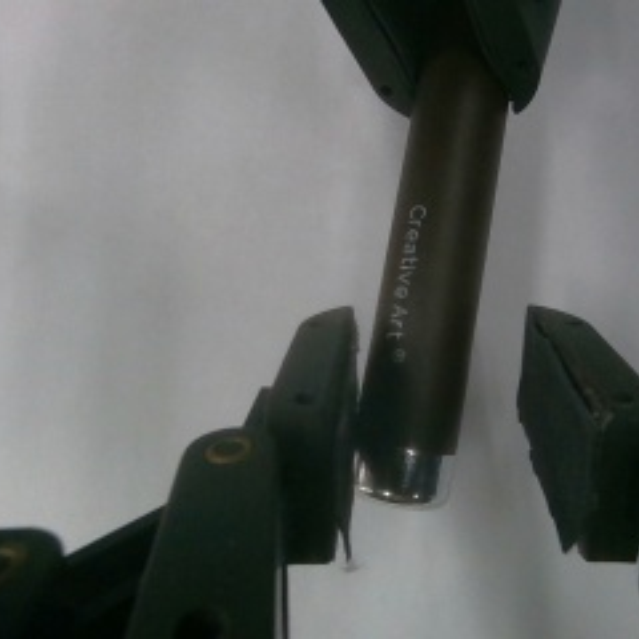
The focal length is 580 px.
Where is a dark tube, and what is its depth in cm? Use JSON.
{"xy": [414, 398], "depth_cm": 9.8}
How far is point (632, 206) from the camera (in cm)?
13.5
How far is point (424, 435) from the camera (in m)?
0.098
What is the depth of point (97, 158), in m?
0.187
